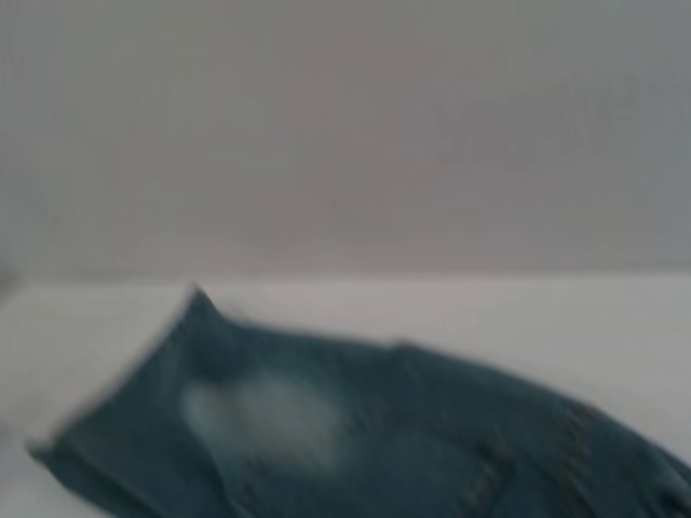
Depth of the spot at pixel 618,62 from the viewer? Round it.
35 cm
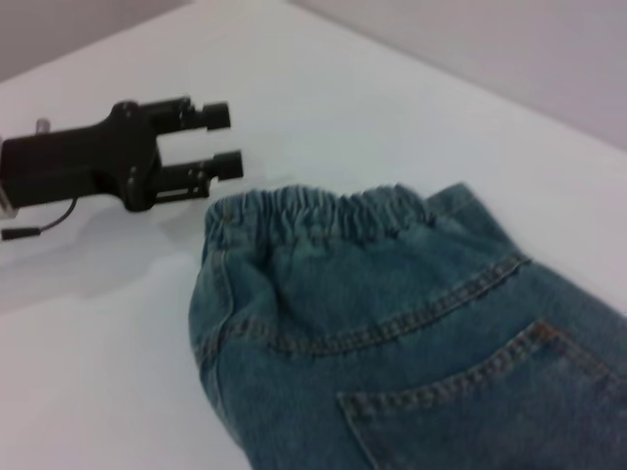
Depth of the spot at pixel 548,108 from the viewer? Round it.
46 cm
